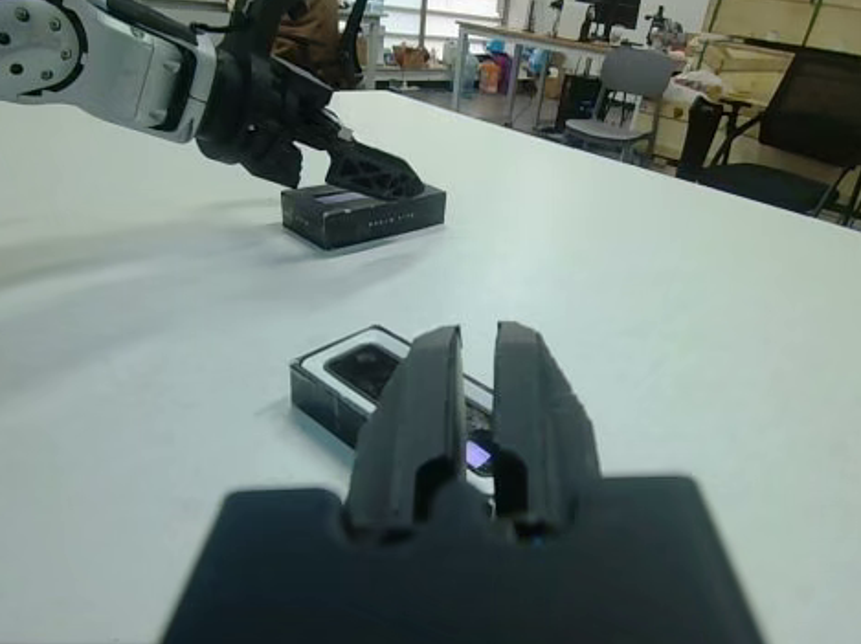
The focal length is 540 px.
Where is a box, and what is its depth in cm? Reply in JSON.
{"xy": [329, 217], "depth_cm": 36.8}
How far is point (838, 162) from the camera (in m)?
2.472
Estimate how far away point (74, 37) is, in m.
0.269
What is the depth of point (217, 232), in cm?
37.8
